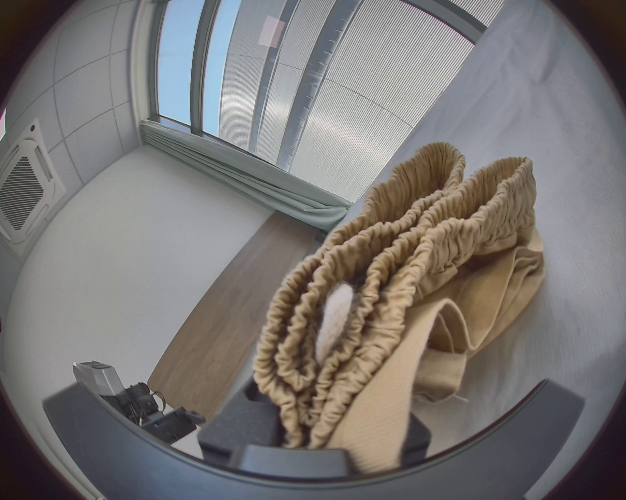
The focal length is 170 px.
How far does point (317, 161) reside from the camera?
1050 mm

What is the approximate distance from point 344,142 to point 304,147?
27.3cm

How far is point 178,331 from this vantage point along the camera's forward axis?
715 millimetres

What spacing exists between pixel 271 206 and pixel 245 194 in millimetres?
288

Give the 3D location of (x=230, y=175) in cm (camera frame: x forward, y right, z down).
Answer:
(118.7, -64.8, -58.8)

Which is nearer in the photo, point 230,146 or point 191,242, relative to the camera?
point 191,242

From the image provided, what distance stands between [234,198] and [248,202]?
126 mm

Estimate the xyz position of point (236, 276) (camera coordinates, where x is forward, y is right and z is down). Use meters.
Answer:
(0.979, -0.464, 0.159)

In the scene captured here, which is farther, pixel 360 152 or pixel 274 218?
pixel 274 218

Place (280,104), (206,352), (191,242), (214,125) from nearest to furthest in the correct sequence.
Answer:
(206,352)
(280,104)
(191,242)
(214,125)

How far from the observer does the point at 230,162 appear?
1122 millimetres

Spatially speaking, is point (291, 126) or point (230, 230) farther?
point (230, 230)

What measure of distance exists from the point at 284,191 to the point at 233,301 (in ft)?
2.642

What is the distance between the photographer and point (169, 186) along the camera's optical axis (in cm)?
117.4

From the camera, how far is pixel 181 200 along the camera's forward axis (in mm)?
1147

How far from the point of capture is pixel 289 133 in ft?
3.222

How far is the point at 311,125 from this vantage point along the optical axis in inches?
35.31

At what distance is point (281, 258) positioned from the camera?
1.135 m

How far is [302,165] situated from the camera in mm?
1108

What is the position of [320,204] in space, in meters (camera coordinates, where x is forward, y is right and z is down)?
(1.166, 0.062, -0.326)

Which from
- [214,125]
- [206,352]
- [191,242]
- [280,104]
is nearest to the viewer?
[206,352]

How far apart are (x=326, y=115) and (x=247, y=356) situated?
140.9cm

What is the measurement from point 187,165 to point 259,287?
1475 millimetres
